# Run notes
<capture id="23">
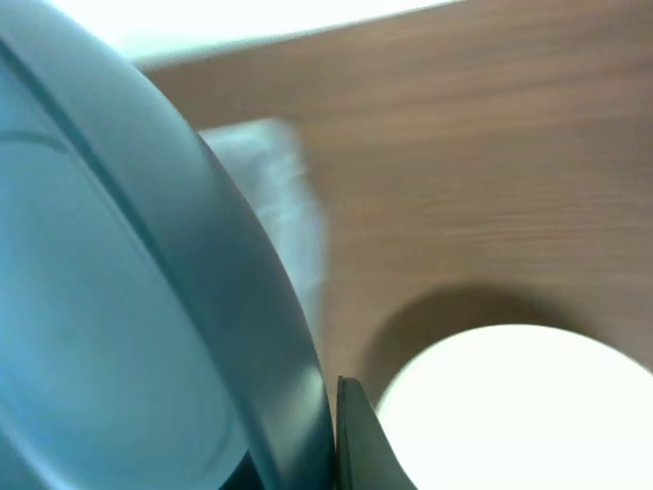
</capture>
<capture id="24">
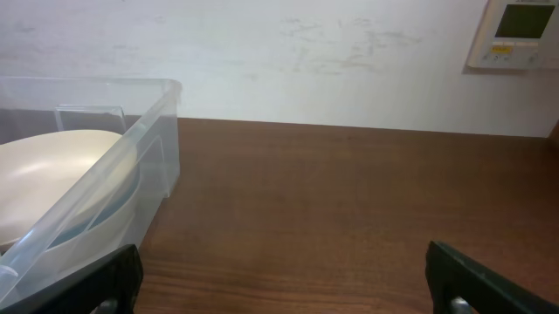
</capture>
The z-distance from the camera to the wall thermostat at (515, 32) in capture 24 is 490 millimeters.
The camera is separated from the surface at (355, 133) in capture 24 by 590 millimeters.
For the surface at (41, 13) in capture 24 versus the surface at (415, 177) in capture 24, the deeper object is the surface at (41, 13) in capture 24.
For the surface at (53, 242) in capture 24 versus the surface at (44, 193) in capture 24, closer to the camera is the surface at (53, 242) in capture 24.
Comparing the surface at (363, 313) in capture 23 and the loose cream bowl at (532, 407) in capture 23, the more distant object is the surface at (363, 313) in capture 23.
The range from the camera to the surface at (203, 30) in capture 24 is 546 millimeters.
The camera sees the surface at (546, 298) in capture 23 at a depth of 354 millimeters.
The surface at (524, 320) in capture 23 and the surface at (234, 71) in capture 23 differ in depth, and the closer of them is the surface at (524, 320) in capture 23.
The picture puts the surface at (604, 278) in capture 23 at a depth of 345 millimeters.
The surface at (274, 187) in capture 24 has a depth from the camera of 417 millimeters.
